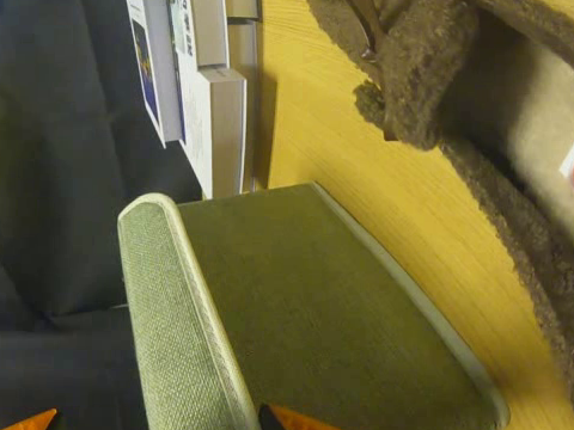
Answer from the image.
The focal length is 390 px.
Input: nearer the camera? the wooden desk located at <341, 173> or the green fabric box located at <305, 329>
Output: the green fabric box
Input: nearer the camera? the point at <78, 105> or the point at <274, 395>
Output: the point at <274, 395>
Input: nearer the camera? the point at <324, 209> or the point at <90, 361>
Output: the point at <324, 209>
